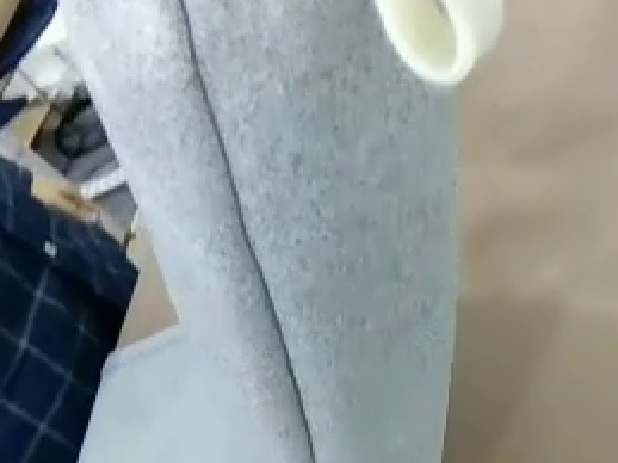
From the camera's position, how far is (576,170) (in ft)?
1.86

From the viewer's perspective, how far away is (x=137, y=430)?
23.96 inches

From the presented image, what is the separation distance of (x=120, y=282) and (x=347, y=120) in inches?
24.59

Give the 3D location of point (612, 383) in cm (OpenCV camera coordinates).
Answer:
(17.2, 8.5, 46.5)

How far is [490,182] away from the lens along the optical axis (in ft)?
1.95

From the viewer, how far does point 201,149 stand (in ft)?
0.41

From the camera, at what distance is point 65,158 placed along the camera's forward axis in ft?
7.45

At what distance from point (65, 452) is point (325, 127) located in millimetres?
592

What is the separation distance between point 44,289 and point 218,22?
0.58 m

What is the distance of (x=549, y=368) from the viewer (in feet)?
1.60

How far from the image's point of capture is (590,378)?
0.47m

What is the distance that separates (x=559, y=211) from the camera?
55.4 centimetres

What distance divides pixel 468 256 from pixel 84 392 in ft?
1.07

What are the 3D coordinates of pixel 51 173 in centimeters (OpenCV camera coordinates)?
(-57.7, -13.9, 188.1)

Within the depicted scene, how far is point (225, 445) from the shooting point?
1.850 feet

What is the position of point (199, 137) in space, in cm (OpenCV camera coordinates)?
(-1.6, -1.4, 12.4)
